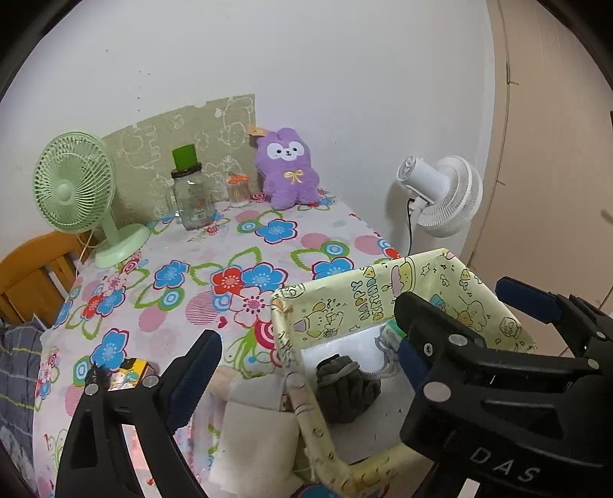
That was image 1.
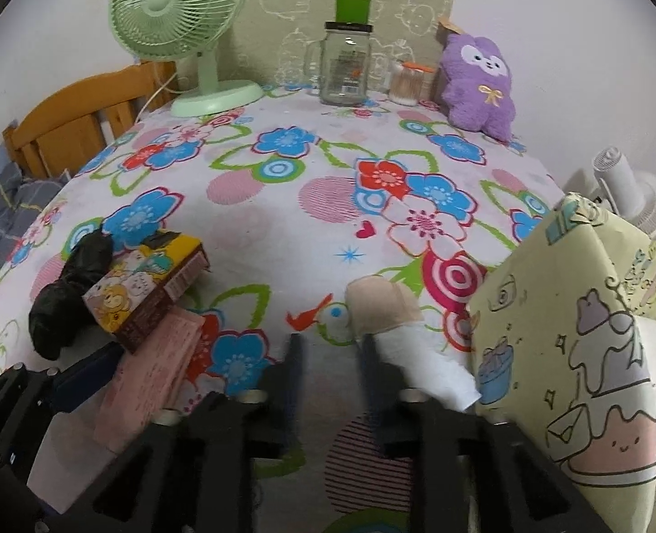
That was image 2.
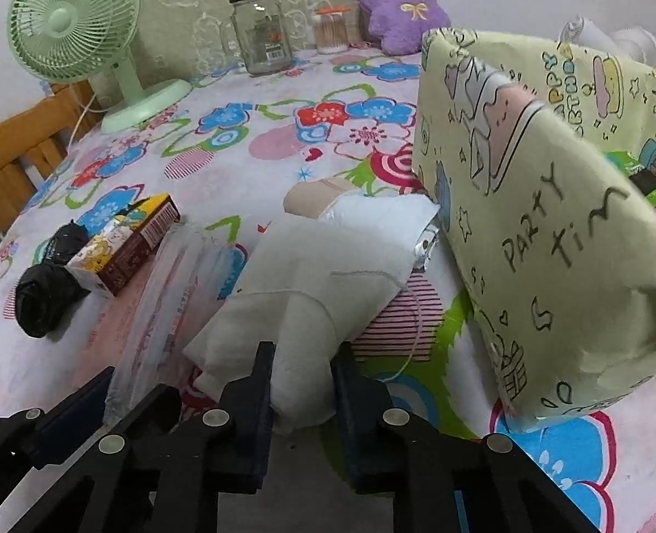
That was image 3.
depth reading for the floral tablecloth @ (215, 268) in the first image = 37 centimetres
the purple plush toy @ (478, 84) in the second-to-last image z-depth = 33 centimetres
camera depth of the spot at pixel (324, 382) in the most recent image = 10 centimetres
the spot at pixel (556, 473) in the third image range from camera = 9 centimetres
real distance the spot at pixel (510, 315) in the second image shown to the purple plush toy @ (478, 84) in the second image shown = 42 centimetres
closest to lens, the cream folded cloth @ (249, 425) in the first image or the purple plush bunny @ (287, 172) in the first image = the cream folded cloth
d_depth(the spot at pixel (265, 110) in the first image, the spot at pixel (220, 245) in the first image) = 8 centimetres
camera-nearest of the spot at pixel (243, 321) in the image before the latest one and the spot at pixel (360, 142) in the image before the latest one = the spot at pixel (243, 321) in the image before the latest one
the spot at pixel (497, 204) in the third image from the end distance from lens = 84 centimetres
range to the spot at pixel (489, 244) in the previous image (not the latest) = 20 centimetres
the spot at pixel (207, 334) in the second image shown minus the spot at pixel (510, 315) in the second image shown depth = 4 centimetres
